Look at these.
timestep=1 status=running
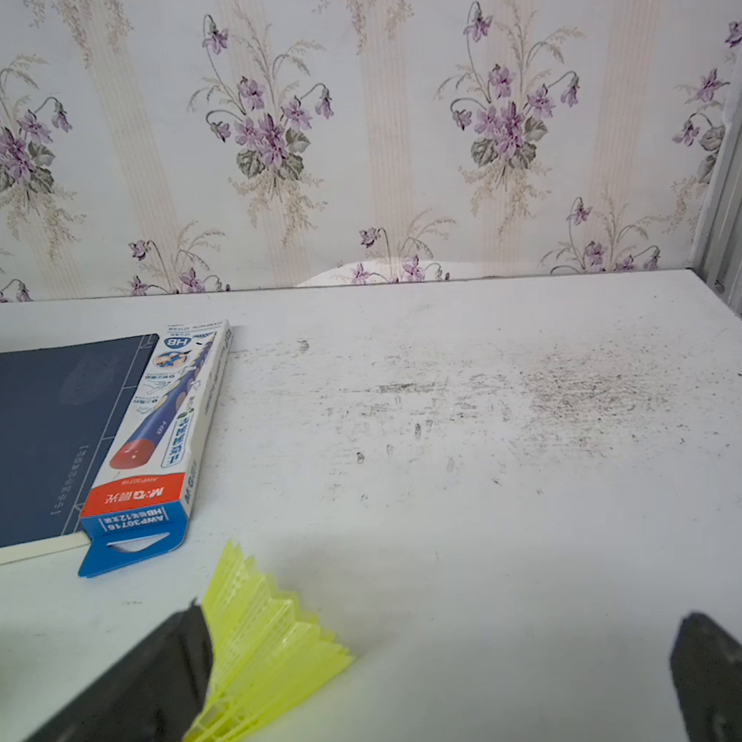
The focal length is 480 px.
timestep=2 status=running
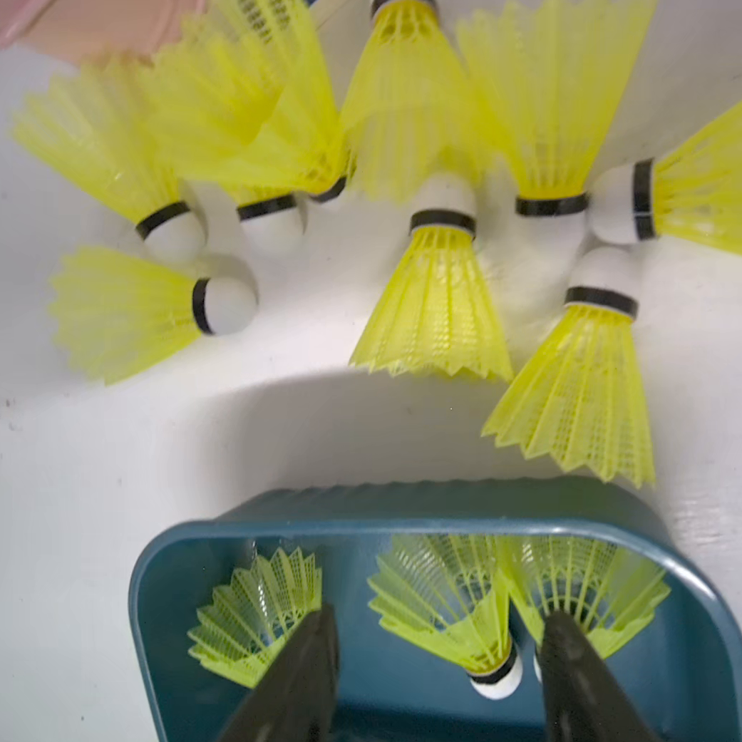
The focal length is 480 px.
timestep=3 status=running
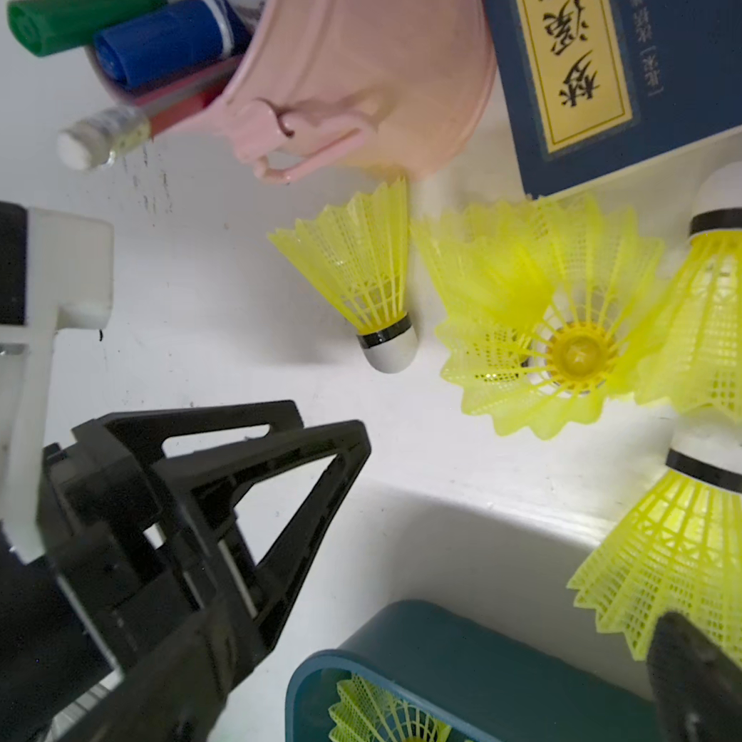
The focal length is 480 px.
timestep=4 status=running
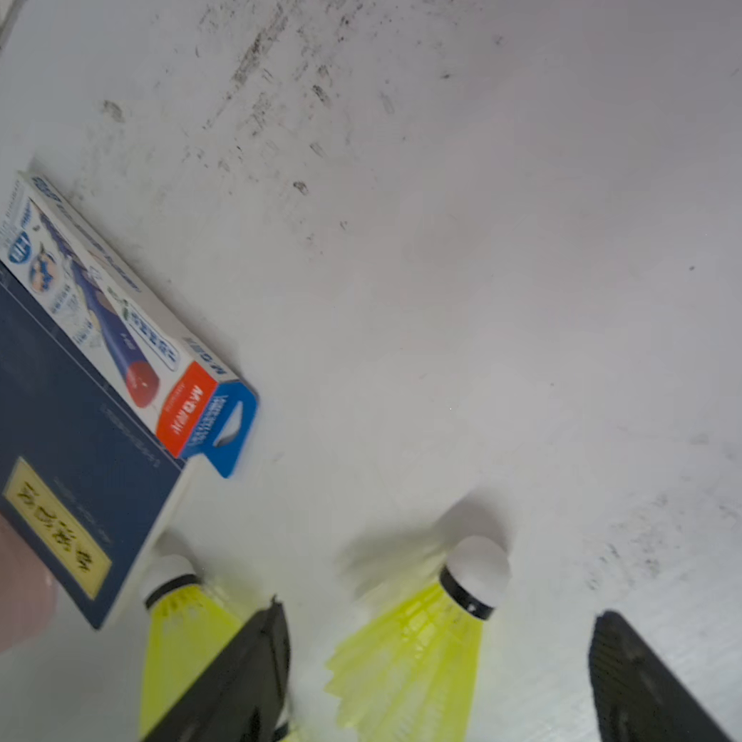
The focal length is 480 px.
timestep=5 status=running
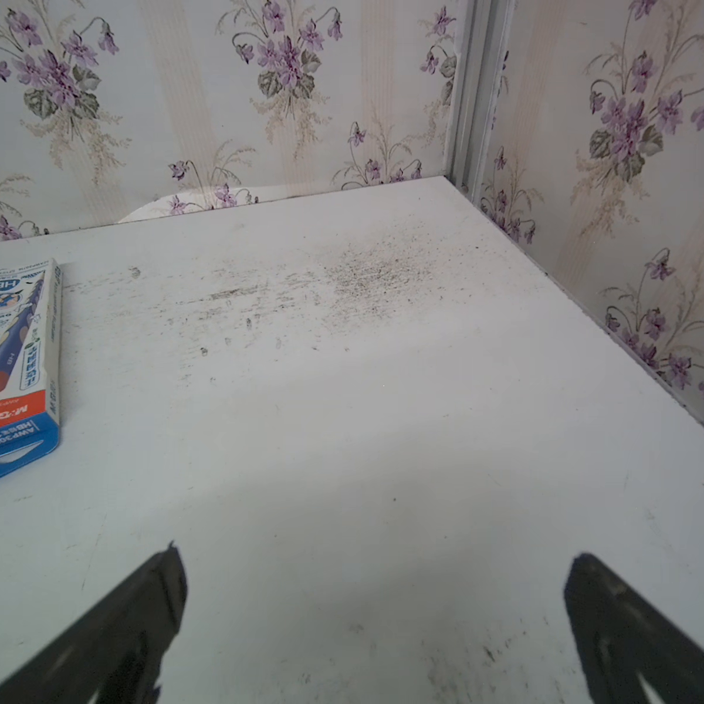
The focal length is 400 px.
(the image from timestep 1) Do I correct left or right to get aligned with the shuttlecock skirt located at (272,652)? left
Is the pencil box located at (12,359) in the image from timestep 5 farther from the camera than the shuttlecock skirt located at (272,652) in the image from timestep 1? Yes
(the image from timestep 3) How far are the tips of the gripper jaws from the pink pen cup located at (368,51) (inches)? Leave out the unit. 5.6
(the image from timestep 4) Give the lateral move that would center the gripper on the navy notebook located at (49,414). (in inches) left 9.0
